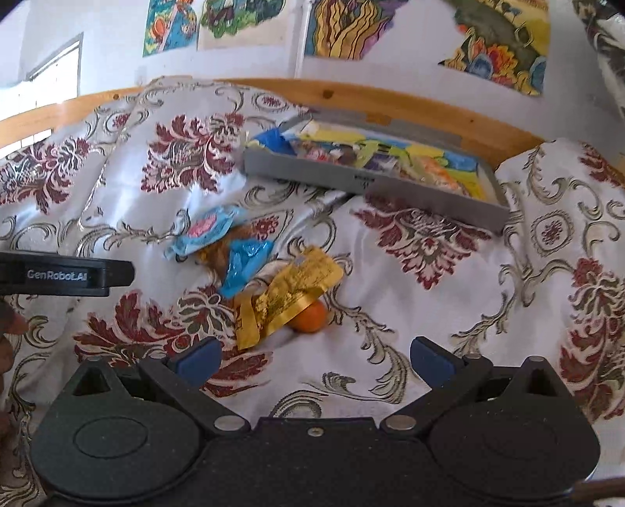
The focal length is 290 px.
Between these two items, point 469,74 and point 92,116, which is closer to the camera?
point 92,116

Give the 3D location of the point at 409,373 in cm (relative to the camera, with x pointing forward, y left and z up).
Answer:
(20.0, -6.9, -7.8)

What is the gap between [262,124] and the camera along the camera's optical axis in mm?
423

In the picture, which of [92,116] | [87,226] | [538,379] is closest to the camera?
[538,379]

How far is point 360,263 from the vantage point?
285 millimetres

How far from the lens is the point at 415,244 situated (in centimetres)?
28.6

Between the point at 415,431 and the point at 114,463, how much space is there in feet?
0.200

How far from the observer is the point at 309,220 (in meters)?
0.315

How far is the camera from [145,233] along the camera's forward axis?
0.295 meters

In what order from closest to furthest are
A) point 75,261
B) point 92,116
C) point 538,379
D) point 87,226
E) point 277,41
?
1. point 538,379
2. point 75,261
3. point 87,226
4. point 92,116
5. point 277,41

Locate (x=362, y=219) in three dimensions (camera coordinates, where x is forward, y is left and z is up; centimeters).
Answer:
(31.4, -5.0, 5.3)

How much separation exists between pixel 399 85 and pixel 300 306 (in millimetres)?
526

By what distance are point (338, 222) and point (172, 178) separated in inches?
9.05

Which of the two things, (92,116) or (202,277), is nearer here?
(202,277)

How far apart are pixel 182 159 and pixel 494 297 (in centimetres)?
42.4

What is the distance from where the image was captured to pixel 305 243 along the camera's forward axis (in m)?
0.286

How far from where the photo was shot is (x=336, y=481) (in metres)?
0.040

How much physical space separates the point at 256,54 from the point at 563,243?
70.5 centimetres

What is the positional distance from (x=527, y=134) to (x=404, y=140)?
0.252 meters

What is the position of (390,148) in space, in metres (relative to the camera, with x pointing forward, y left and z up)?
(0.488, -0.134, 0.218)

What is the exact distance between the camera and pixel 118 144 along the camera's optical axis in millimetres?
307

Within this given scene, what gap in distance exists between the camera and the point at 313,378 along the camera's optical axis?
0.191 metres

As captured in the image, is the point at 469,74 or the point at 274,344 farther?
the point at 469,74
